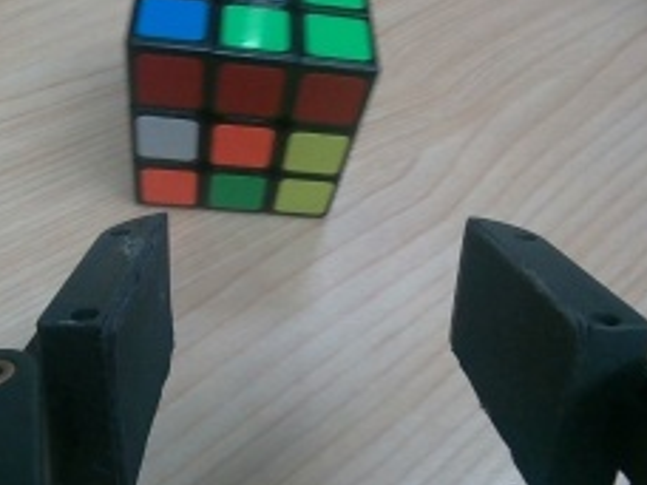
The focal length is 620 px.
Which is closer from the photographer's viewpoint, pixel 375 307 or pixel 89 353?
pixel 89 353

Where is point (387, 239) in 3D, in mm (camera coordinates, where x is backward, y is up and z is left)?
(-183, 1, -18)

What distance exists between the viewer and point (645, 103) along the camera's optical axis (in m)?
0.243

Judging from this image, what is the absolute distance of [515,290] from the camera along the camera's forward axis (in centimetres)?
8.9

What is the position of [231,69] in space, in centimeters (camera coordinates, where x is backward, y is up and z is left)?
(-13.3, 3.8, 2.0)

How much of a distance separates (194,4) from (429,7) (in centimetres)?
14.1

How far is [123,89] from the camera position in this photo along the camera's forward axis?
0.637 feet

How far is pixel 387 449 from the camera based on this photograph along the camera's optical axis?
0.486 ft

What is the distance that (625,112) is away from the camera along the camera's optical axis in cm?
23.8

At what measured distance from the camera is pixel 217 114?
14.5 centimetres

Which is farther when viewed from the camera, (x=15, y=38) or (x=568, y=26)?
(x=568, y=26)

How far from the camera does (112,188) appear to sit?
172 millimetres

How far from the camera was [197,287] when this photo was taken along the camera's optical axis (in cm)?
16.1

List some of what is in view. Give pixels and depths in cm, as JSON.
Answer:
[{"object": "puzzle cube", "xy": [251, 60], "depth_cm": 13.2}]

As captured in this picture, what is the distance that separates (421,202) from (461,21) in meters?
0.097

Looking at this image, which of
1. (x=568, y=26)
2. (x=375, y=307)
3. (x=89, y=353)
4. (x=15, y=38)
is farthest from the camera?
(x=568, y=26)

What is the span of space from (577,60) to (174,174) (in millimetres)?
172

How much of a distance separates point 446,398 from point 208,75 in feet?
0.321
